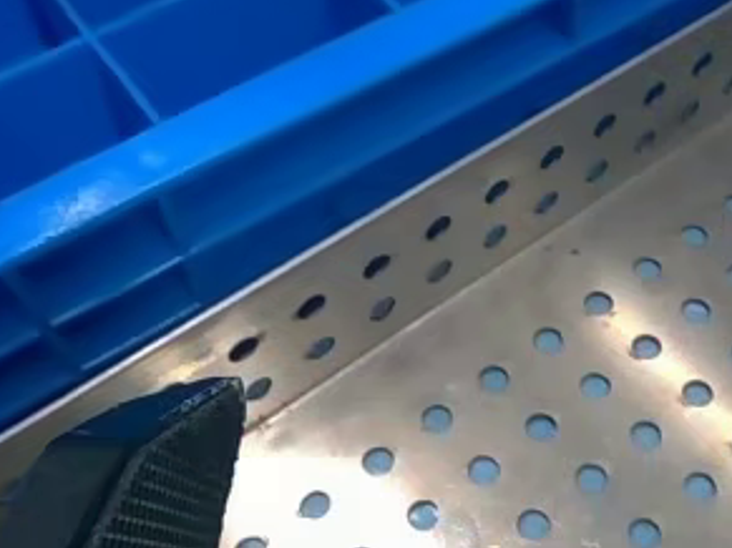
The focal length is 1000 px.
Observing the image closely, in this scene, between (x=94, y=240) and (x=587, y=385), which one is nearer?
(x=94, y=240)

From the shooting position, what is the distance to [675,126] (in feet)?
0.838

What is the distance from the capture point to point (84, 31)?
231 mm

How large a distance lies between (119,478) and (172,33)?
0.180 metres

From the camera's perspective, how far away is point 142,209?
0.185 m

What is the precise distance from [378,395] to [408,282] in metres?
0.027

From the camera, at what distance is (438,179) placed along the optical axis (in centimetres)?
20.4

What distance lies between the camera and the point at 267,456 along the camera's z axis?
21.9 cm

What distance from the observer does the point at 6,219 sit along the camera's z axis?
17.4 cm

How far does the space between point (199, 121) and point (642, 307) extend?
4.54 inches

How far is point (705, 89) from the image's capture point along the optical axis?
0.826 feet

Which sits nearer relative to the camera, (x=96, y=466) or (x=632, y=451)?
(x=96, y=466)

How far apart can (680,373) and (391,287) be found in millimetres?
71

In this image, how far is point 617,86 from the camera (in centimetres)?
22.3

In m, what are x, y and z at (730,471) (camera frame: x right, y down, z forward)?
(0.080, 0.044, 0.211)

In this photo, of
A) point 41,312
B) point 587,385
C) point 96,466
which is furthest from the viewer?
point 587,385

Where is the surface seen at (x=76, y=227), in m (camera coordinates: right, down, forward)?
(-0.048, -0.008, 0.173)

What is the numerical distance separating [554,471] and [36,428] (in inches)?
4.17

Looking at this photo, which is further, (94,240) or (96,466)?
(94,240)

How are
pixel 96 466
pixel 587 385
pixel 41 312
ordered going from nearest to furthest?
1. pixel 96 466
2. pixel 41 312
3. pixel 587 385

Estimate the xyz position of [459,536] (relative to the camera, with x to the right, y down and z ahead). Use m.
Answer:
(0.020, 0.055, 0.206)

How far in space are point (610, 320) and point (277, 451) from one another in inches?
3.31

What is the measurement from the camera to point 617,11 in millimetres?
230
